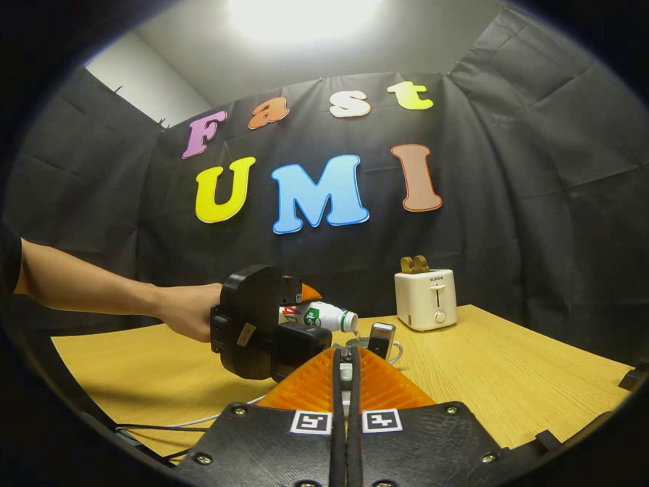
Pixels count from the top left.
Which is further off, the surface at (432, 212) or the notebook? This image doesn't seem to have a notebook in it.
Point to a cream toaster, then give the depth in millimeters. (426, 299), 478 mm
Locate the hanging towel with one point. I don't see the hanging towel anywhere in the frame.
